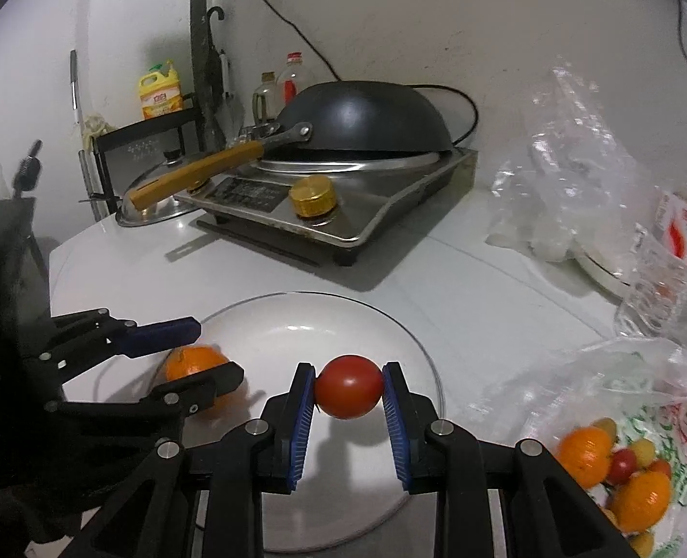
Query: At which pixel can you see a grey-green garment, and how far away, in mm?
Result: I don't see a grey-green garment.
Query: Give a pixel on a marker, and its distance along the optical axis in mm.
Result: I'd need a view that shows the marker, and this one doesn't.
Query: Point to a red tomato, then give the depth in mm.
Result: <349, 386>, 106 mm
